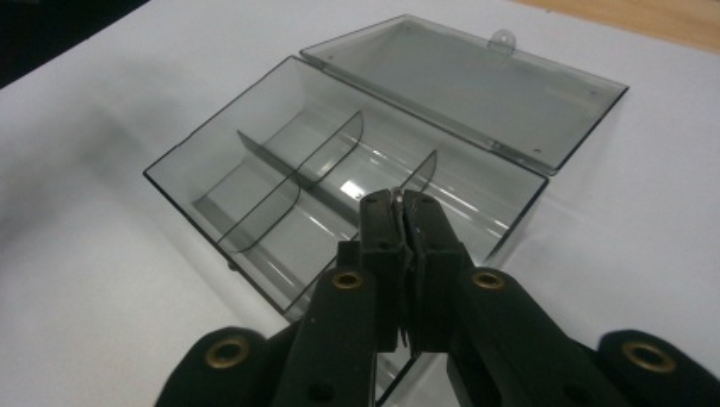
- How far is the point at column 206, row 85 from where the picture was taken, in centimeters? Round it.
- 32 cm
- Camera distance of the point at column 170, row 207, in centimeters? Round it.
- 25 cm
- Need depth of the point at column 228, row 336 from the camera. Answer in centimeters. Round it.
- 6 cm
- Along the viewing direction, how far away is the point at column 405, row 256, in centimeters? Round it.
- 8 cm
